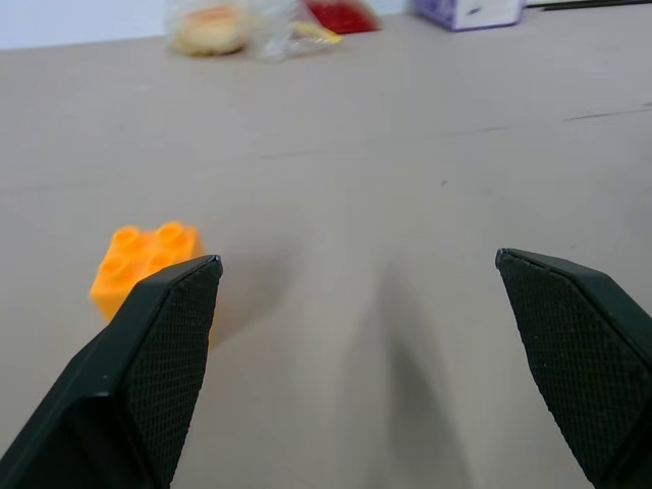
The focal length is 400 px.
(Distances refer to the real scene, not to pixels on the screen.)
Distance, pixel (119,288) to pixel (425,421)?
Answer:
113 mm
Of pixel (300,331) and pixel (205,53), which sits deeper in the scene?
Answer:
pixel (205,53)
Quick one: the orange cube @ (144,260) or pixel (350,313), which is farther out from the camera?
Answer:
pixel (350,313)
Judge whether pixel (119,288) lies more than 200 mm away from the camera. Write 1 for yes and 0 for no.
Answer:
0
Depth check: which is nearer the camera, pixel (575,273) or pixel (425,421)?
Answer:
pixel (575,273)
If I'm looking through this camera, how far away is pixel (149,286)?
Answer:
75 mm
